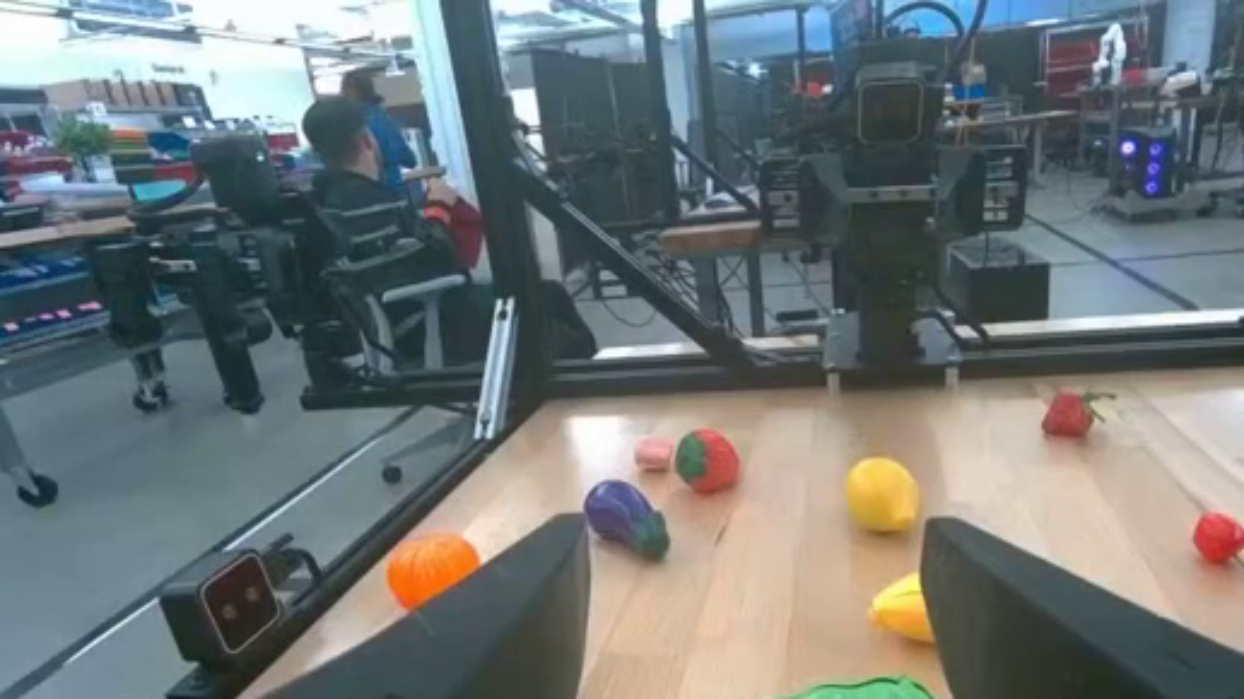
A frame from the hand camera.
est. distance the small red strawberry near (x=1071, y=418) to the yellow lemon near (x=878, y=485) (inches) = 8.1
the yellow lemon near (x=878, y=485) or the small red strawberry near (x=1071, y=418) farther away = small red strawberry
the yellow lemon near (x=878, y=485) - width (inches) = 1.6
